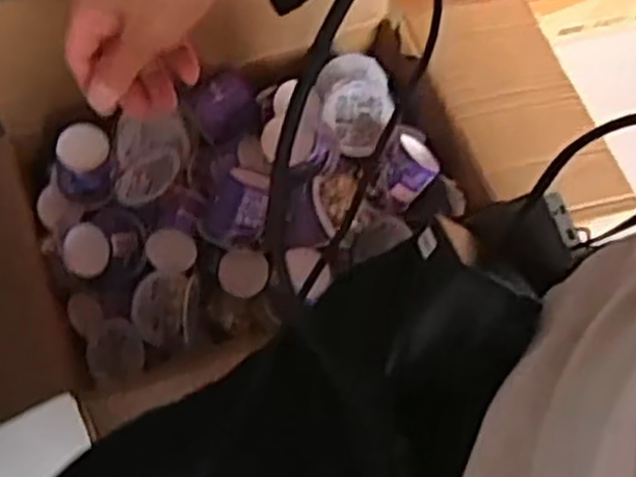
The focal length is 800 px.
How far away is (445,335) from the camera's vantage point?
393 mm

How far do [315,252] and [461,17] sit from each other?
29.3 cm

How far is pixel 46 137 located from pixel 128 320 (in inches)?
8.49

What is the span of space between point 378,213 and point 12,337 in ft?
1.132

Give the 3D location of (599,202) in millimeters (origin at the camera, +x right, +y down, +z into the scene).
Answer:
(251, -32, 769)

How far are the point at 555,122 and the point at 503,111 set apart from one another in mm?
50

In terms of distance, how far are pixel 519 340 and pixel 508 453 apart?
64 mm

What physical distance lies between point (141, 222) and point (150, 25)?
0.335m

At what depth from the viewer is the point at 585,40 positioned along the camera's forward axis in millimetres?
1026

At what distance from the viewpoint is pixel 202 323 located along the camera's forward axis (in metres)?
0.697

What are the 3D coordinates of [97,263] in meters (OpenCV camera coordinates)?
(-0.199, 0.022, 0.691)

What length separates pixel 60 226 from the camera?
73.8 centimetres

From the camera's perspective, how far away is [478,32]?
0.813 metres

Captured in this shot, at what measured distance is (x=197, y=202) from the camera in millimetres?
746

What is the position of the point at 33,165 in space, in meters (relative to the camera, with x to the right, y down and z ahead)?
(-0.294, -0.075, 0.790)

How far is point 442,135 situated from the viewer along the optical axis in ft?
2.564

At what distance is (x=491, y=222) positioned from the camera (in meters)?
0.477

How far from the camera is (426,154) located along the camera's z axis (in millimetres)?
764
